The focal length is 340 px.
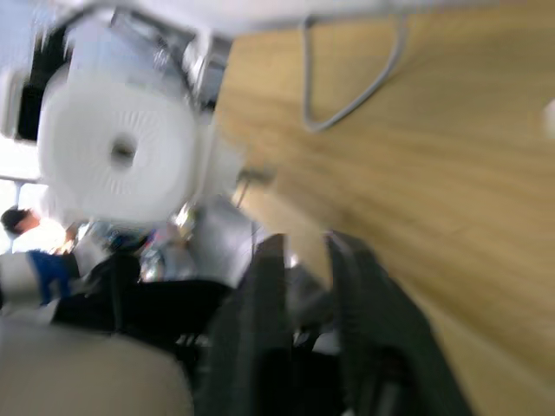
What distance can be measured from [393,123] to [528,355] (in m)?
0.224

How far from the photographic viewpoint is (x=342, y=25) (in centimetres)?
43.3

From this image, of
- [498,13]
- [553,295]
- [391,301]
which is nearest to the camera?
[391,301]

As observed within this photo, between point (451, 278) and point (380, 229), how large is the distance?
8.4 centimetres

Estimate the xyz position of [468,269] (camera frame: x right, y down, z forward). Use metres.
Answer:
(0.148, 0.047, 0.260)

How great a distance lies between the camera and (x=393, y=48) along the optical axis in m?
0.354

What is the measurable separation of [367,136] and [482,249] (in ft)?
0.552

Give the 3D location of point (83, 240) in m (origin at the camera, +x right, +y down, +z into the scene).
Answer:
(-0.248, 0.042, 0.430)

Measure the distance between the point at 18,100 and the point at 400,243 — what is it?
1.005 feet

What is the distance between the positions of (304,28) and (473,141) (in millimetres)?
336

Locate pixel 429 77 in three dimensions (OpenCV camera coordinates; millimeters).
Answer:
(142, -122, 312)

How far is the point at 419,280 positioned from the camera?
0.293 metres

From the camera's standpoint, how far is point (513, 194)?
241 millimetres

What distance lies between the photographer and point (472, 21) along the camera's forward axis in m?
0.285

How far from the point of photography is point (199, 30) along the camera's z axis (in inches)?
36.31

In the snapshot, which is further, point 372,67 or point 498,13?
point 372,67

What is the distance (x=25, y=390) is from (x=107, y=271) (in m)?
0.167

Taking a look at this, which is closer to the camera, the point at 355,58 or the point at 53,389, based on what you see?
the point at 53,389

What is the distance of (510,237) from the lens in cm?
24.0

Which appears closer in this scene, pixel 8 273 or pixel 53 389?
pixel 53 389

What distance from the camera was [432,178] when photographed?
297 millimetres

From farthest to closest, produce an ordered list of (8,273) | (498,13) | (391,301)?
1. (8,273)
2. (498,13)
3. (391,301)

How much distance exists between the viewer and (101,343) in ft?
1.053
